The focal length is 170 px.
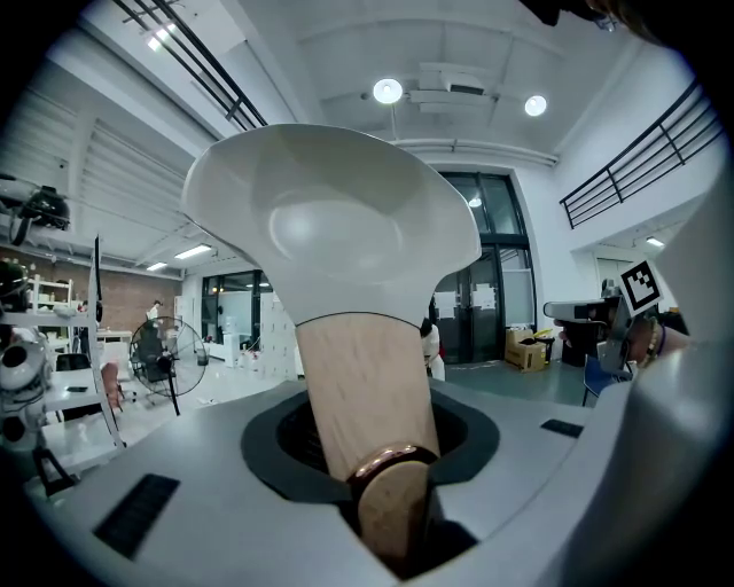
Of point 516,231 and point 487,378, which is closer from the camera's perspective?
point 487,378

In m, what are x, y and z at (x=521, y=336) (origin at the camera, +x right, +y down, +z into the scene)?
(3.071, 0.889, 2.769)

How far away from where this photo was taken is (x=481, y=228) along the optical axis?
3.700 metres

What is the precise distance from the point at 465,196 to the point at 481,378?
425.8 cm

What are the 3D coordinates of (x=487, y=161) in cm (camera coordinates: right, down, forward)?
(319.6, -351.2, 342.5)

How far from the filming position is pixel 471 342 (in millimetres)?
3475

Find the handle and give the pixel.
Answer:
[367,391]

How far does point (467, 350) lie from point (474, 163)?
4.674m

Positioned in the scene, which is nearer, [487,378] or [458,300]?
[487,378]

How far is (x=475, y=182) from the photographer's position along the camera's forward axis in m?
3.833

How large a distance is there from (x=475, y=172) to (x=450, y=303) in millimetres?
3752

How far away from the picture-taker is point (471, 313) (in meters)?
3.517

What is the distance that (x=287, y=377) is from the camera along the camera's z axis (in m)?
3.265

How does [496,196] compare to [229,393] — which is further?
[496,196]

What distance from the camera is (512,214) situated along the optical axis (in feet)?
11.868

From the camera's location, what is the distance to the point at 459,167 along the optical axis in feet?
12.149

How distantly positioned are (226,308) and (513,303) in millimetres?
7987

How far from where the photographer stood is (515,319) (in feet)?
10.873
